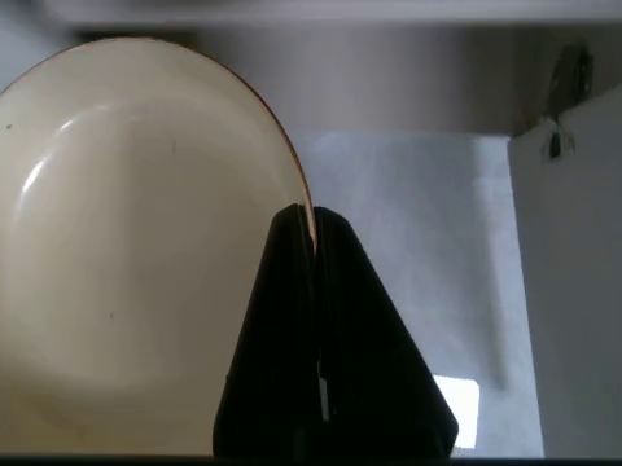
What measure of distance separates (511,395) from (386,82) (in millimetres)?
471

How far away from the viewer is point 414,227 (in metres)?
0.640

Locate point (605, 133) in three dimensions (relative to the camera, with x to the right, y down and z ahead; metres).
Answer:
(0.219, -0.074, 0.334)

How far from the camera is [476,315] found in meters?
0.632

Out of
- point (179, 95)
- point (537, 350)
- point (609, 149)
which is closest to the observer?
point (179, 95)

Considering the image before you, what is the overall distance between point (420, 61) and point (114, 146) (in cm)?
44.6

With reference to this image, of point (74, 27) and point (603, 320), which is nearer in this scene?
point (74, 27)

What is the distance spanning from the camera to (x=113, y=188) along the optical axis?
0.495 ft

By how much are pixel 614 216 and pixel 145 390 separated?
0.348 m

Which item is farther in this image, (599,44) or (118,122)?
(599,44)

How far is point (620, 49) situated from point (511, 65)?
190 mm

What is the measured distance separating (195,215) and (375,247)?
0.519 metres

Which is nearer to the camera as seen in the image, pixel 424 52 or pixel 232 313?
pixel 232 313

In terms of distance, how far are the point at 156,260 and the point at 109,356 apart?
38 millimetres

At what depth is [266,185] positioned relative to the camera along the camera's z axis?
0.138 m

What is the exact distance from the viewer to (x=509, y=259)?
2.053 ft

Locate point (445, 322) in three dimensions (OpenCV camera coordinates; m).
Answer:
(0.193, 0.132, 0.636)

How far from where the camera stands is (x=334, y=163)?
2.137 ft

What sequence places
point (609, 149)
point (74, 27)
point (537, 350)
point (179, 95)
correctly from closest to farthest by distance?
point (179, 95)
point (74, 27)
point (609, 149)
point (537, 350)

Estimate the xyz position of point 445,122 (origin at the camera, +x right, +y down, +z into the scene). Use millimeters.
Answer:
(157, -131, 514)

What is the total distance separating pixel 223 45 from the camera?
528 mm

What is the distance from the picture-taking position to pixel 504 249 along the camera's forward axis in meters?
0.626

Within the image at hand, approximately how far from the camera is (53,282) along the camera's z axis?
14.9 cm
